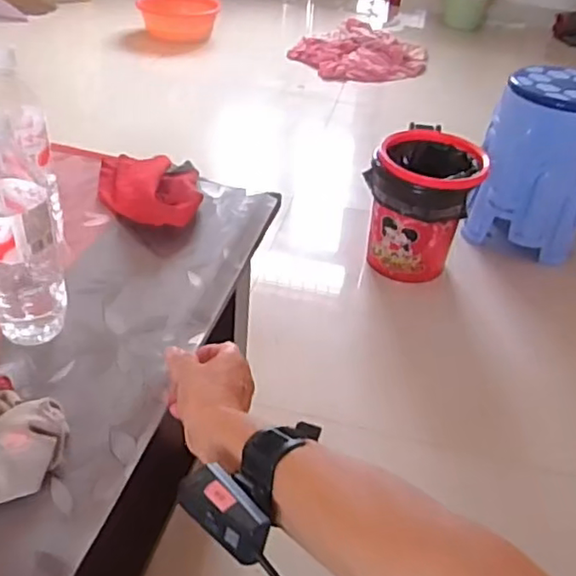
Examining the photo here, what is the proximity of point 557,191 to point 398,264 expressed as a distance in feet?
1.546

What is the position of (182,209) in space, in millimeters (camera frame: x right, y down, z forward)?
(-135, -101, 803)

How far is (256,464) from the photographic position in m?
0.436

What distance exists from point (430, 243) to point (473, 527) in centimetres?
124.0

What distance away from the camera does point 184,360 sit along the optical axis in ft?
1.909

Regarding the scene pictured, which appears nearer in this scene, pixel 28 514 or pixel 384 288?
pixel 28 514

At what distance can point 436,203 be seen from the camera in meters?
1.448

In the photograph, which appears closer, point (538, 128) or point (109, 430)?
point (109, 430)

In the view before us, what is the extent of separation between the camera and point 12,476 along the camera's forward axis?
485 millimetres

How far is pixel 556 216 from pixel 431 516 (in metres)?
1.504

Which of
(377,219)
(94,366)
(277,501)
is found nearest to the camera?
(277,501)

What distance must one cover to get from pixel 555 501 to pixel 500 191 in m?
0.886

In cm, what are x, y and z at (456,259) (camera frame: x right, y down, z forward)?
(46.3, -8.0, 170.4)

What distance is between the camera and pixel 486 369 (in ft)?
4.576

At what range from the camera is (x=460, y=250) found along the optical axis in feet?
5.689

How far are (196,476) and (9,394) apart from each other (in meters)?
0.198

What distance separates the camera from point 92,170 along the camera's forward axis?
919mm

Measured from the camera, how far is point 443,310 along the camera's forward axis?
4.917ft

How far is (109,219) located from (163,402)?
0.327m

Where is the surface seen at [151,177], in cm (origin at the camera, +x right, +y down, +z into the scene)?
(-17.7, -14.4, 81.5)

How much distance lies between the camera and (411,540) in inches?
12.84

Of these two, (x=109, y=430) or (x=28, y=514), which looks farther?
(x=109, y=430)

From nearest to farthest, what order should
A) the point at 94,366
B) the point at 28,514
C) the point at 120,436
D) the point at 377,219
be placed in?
the point at 28,514 → the point at 120,436 → the point at 94,366 → the point at 377,219
